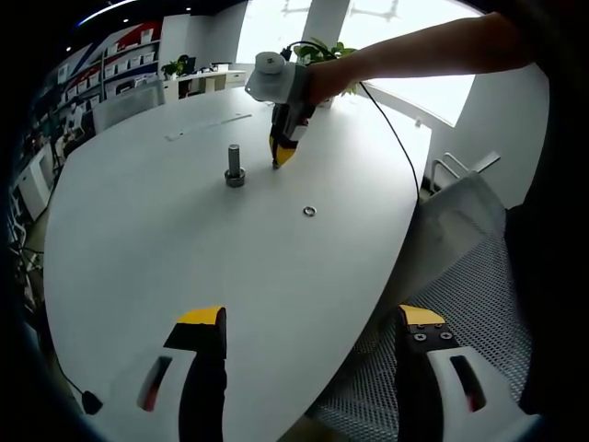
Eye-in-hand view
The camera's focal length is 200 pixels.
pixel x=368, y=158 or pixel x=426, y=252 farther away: pixel x=368, y=158
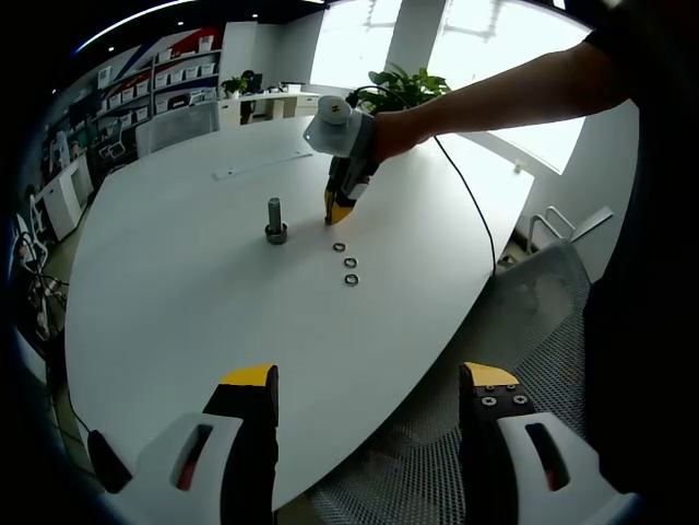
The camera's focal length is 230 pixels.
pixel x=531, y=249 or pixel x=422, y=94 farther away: pixel x=531, y=249
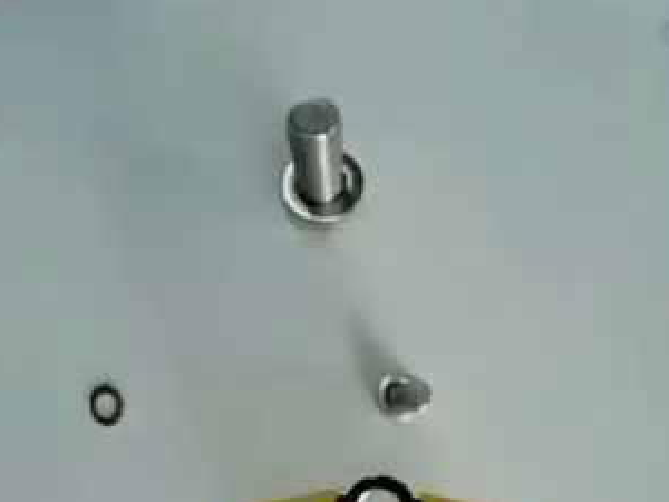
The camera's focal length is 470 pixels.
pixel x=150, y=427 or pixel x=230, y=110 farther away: pixel x=230, y=110
